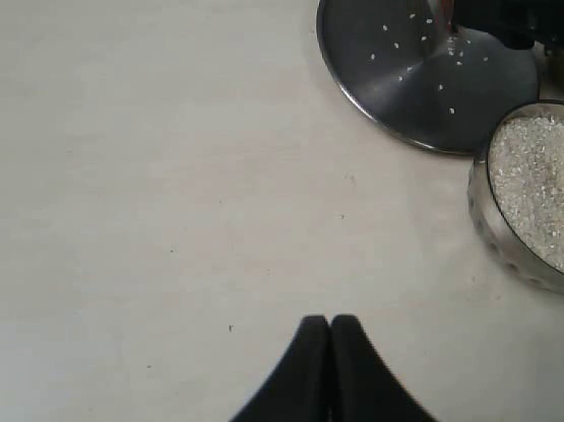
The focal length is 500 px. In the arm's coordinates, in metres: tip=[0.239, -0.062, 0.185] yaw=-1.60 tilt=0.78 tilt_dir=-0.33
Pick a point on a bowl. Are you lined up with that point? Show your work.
Bowl: at (488, 223)
Spot straight below the gripper: (231, 391)
Offset right in the picture ≈ 0.153 m
Offset up in the picture ≈ 0.105 m
Picture right, in the arm's axes = (cos(yaw), sin(yaw)) = (cos(-1.60), sin(-1.60)) = (-0.029, -1.000)
Picture up, in the arm's axes = (-sin(yaw), cos(yaw)) = (1.000, -0.029)
Move = offset right × picture right + offset up × picture up = 0.153 × (-0.029, -1.000) + 0.105 × (1.000, -0.029) = (0.101, -0.156) m
New position = tip + move = (0.239, -0.062) + (0.101, -0.156) = (0.340, -0.218) m
Length of the move = √(0.101² + (-0.156)²) = 0.186 m
Lined up (within 0.02 m)? 0.186 ≥ 0.02, so no
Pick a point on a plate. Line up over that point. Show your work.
Plate: at (427, 81)
Spot straight below the gripper: (231, 391)
Offset right in the picture ≈ 0.147 m
Offset up in the picture ≈ 0.252 m
Picture right, in the arm's axes = (cos(yaw), sin(yaw)) = (cos(-1.60), sin(-1.60)) = (-0.029, -1.000)
Picture up, in the arm's axes = (-sin(yaw), cos(yaw)) = (1.000, -0.029)
Move = offset right × picture right + offset up × picture up = 0.147 × (-0.029, -1.000) + 0.252 × (1.000, -0.029) = (0.248, -0.154) m
New position = tip + move = (0.239, -0.062) + (0.248, -0.154) = (0.487, -0.216) m
Length of the move = √(0.248² + (-0.154)²) = 0.292 m
Lined up already (within 0.02 m)? 0.292 ≥ 0.02, so no
